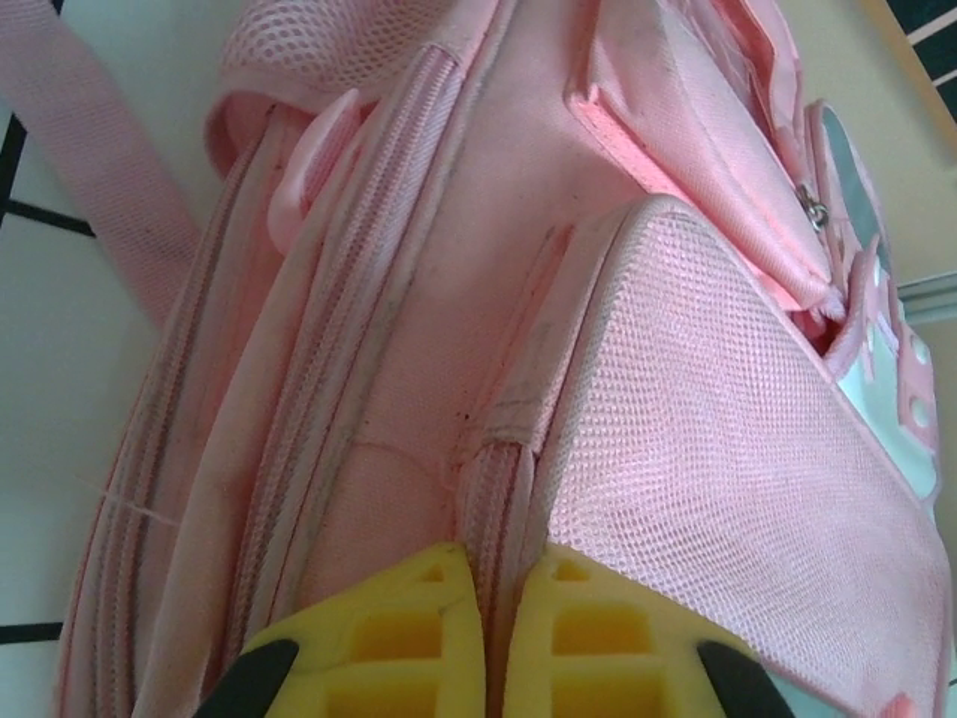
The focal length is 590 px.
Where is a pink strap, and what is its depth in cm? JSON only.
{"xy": [57, 89], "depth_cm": 15.7}
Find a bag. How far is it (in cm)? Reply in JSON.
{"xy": [510, 275], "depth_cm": 11.0}
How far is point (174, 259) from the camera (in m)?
0.170
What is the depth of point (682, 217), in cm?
11.5
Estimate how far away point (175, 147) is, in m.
0.175
